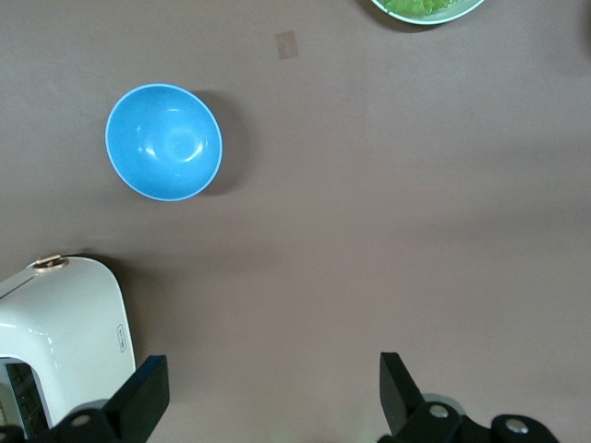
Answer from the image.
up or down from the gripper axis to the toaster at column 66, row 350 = down
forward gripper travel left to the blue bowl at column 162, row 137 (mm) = 304
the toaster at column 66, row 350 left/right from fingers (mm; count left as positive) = +249
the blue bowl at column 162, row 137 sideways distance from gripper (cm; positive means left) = +16.3
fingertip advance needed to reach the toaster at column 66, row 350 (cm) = 22.4
